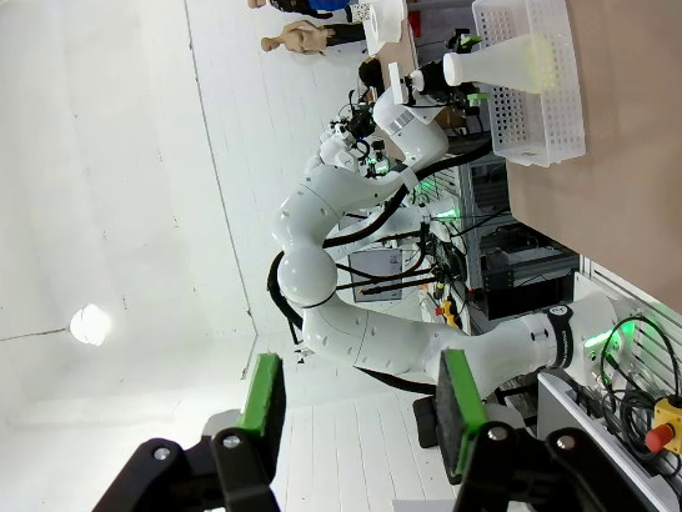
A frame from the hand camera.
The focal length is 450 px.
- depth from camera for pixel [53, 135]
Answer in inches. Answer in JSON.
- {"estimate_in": 153.9}
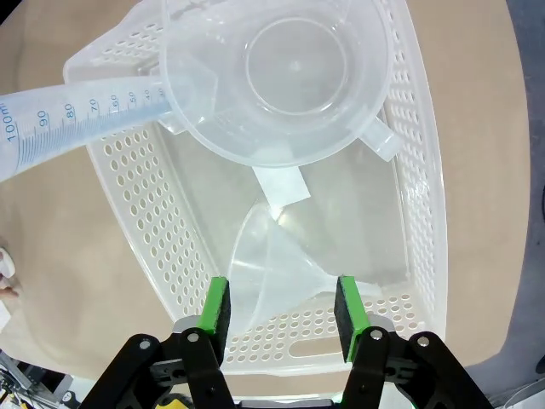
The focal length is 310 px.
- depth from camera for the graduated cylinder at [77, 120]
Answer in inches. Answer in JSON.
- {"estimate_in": 4.4}
